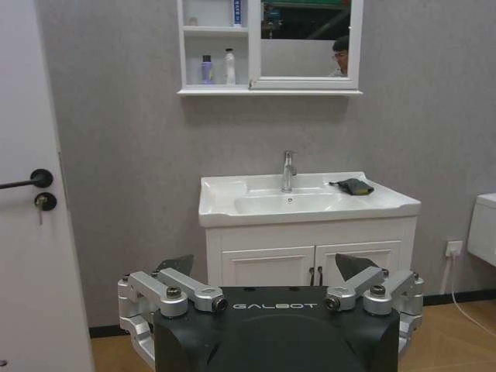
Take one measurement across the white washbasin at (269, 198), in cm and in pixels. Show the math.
Real span ≈ 78.8 cm
Opposite edges: (200, 202), (396, 192)
Apparent span = √((396 - 200)² + (202 - 192)²) = 196 px
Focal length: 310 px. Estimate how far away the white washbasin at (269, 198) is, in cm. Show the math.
Distance = focal length · real span / apparent span = 310 · 78.8 / 196 = 124.6 cm
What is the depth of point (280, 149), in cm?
145.6
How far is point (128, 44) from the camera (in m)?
1.265
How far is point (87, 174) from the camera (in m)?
1.370
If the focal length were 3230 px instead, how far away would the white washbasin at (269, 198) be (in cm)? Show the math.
Distance = focal length · real span / apparent span = 3230 · 78.8 / 196 = 1298.6 cm
